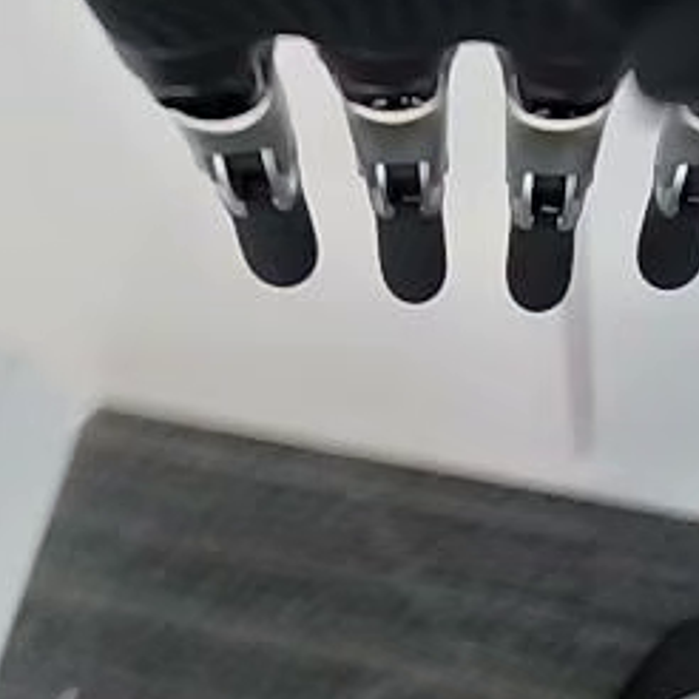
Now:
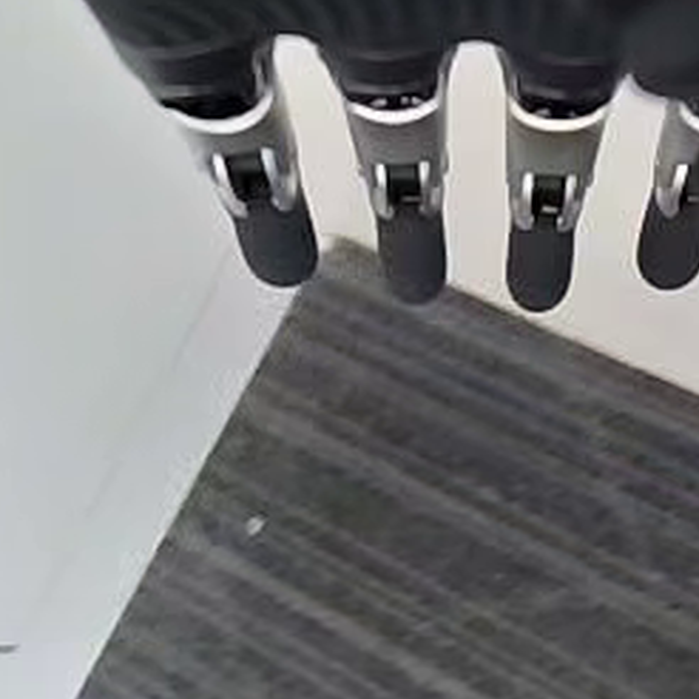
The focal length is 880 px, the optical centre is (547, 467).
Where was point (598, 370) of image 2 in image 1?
[369, 472]
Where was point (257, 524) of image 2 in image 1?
[69, 696]
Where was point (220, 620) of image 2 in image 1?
out of view
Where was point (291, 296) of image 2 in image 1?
[64, 465]
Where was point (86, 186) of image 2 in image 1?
out of view
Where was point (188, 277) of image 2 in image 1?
out of view
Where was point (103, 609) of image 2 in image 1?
out of view
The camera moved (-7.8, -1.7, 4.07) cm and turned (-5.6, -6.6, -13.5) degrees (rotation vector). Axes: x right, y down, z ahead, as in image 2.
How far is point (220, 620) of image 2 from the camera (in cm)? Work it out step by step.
Same point in image 1: out of view, so can't triangulate
Depth by eye: about 65.0 cm
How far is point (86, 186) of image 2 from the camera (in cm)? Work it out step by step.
Same point in image 1: out of view, so can't triangulate
Depth by eye: about 46.6 cm
